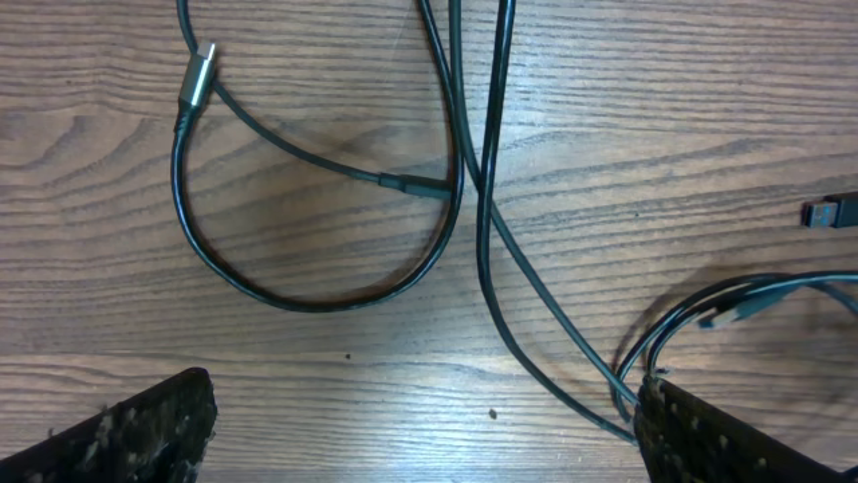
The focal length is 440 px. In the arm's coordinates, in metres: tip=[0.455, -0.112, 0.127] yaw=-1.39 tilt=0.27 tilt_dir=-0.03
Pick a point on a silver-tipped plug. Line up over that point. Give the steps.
Silver-tipped plug: at (201, 65)
Going straight down, the gripper lands at: (414, 259)
Offset right in the image ≈ -0.093 m
Offset up in the image ≈ 0.091 m
Image right, in the arm's axes = (cos(yaw), sin(yaw)) = (cos(-1.39), sin(-1.39)) = (0.180, -0.984)
Image up, in the arm's axes = (-sin(yaw), cos(yaw)) = (0.984, 0.180)
Move = offset right × image right + offset up × image up = -0.093 × (0.180, -0.984) + 0.091 × (0.984, 0.180) = (0.073, 0.108) m
New position = tip + move = (0.455, -0.112) + (0.073, 0.108) = (0.528, -0.004) m
Length of the move = √(0.073² + 0.108²) = 0.130 m
Lined up before the move (within 0.02 m)? 0.130 ≥ 0.02, so no
